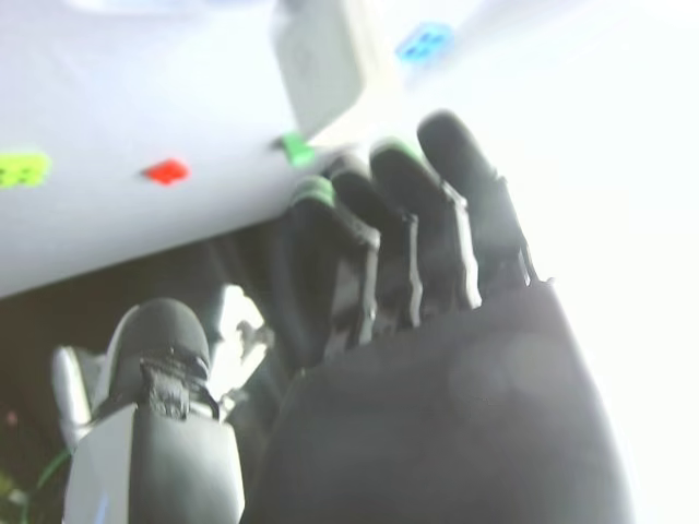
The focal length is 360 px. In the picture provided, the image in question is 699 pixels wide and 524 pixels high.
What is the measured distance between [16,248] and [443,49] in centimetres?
55.4

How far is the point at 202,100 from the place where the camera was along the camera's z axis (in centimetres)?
30.9

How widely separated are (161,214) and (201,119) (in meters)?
0.25

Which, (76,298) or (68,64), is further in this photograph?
(76,298)

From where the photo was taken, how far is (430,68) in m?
0.43

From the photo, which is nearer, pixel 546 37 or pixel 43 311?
pixel 546 37

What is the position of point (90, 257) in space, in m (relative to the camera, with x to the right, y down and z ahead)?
(-0.456, -0.035, 0.573)

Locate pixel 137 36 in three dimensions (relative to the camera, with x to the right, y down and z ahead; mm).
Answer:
(-146, -149, 217)

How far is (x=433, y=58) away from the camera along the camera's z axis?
1.323 feet

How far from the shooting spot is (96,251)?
22.11 inches

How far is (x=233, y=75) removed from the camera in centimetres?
29.5

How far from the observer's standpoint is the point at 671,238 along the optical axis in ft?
1.62

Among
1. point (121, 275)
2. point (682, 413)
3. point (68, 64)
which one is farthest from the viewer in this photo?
point (121, 275)

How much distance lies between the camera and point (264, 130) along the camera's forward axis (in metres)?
0.41

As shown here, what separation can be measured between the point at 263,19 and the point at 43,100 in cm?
15.7

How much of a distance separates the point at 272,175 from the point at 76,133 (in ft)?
0.99

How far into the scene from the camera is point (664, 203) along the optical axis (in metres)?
0.49

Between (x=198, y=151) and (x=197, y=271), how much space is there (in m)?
0.48

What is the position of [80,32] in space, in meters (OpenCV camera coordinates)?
(-0.166, -0.140, 0.197)

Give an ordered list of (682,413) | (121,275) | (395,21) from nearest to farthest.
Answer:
(395,21)
(682,413)
(121,275)

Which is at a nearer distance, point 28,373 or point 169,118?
point 169,118

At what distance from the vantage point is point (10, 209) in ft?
1.10

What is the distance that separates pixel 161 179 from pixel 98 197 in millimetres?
70
